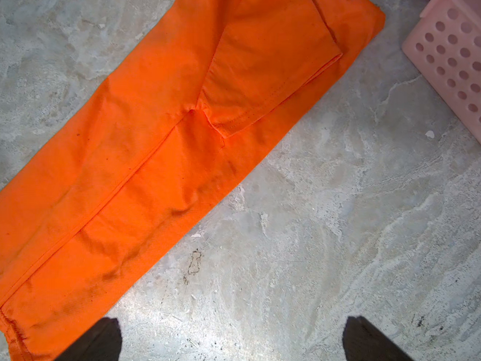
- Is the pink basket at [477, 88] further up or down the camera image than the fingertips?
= up
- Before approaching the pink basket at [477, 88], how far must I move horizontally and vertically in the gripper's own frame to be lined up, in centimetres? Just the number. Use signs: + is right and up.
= [21.6, 6.7]
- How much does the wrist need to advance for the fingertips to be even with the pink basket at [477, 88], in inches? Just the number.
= 6.6
